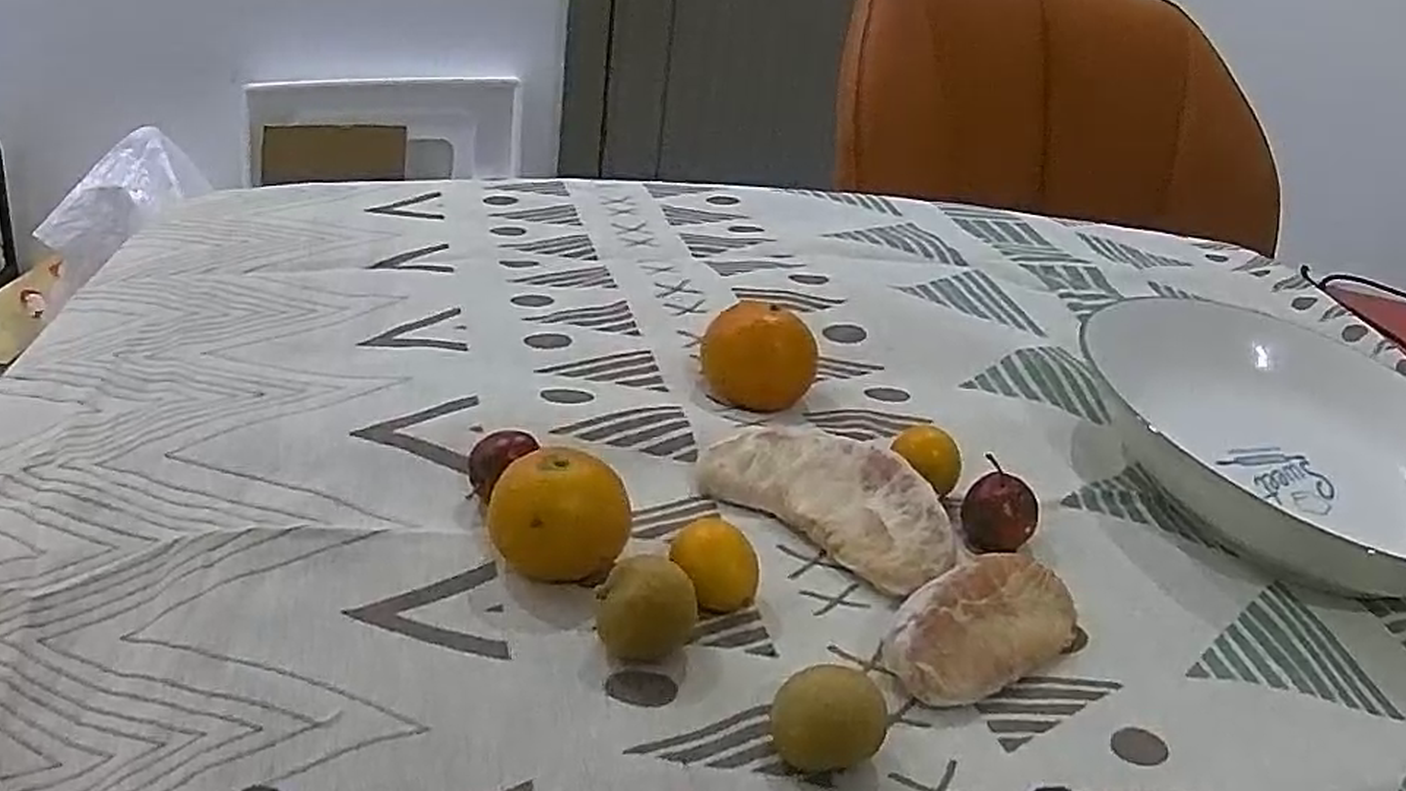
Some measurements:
If a divider were set up midway between the dark red fruit seen at column 499, row 451 and the yellow-green fruit seen at column 832, row 708, which compartment would the yellow-green fruit seen at column 832, row 708 end up in, from the camera's view: right or left?
right

To swap the yellow-green fruit seen at column 832, row 708 and the dark red fruit seen at column 499, row 451, which way should someone at the camera slide the yellow-green fruit seen at column 832, row 708, right or left?
left

Does the yellow-green fruit seen at column 832, row 708 fail to be farther from the camera than the small orange seen at column 759, row 351?
yes

